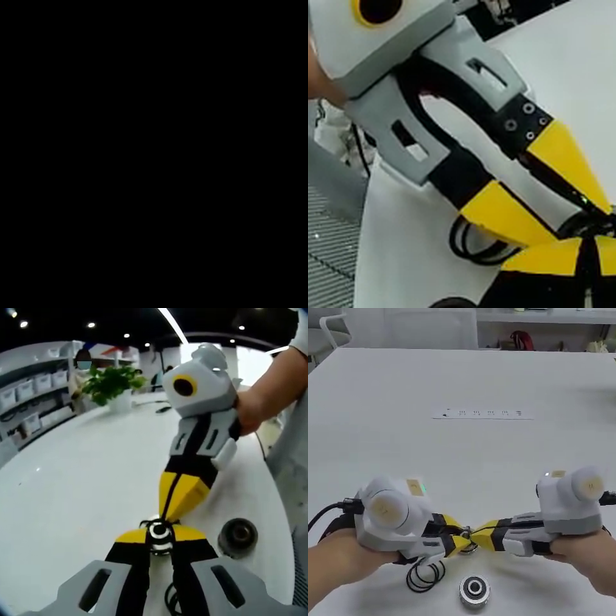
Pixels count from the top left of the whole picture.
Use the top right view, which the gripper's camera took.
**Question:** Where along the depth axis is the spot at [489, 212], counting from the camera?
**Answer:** 5.5 in

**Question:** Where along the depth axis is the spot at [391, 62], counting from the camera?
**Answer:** 6.6 in

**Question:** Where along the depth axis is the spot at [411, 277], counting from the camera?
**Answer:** 8.1 in

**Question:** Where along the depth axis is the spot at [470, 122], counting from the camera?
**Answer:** 13.6 in

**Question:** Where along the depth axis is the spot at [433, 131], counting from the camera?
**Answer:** 6.4 in

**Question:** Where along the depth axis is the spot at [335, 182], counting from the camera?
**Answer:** 13.3 in

